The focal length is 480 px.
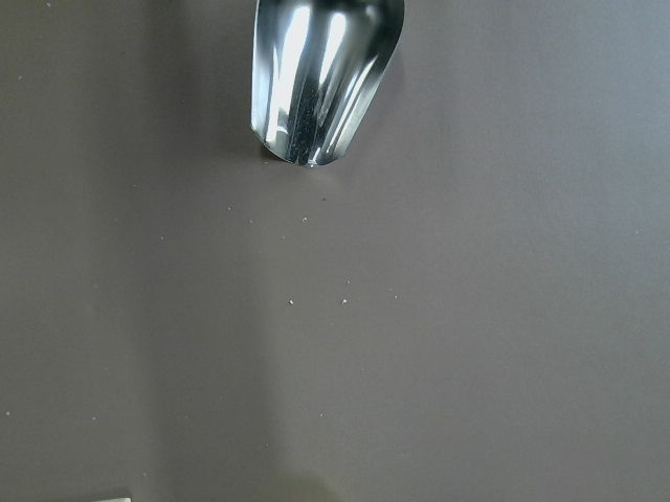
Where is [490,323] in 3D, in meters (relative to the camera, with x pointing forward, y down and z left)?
(0.360, 0.055, -0.114)

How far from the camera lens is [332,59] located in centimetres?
33.2

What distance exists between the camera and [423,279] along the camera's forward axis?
0.359m

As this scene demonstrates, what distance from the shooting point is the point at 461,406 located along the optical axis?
1.188 ft

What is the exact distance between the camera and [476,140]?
0.355 m

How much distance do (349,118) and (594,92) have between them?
18.1 cm

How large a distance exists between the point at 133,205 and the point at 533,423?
1.114ft

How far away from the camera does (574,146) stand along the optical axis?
355 millimetres

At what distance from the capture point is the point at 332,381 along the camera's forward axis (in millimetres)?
362

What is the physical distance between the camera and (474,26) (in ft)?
1.156

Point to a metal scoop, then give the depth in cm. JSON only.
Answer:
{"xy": [319, 80], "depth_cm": 33.5}

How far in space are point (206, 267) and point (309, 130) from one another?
4.95 inches

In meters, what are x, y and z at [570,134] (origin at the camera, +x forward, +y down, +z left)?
(0.355, -0.085, -0.171)

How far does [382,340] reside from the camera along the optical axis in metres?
0.361

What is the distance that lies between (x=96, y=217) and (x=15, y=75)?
12.0 cm
